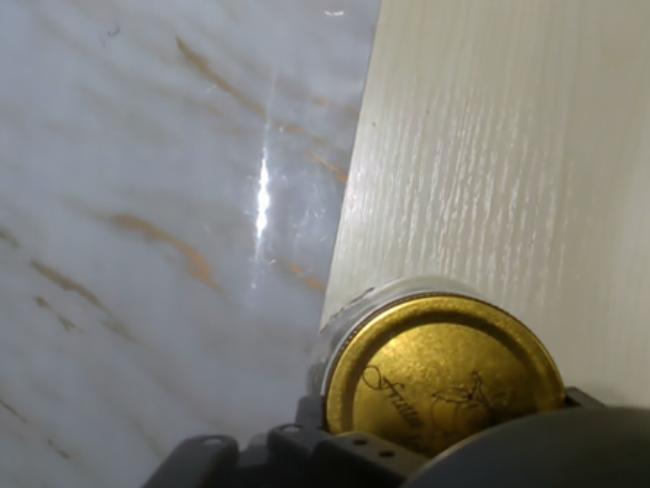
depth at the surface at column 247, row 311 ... 542 mm
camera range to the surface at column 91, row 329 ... 541 mm
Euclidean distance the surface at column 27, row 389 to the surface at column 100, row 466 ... 86 mm
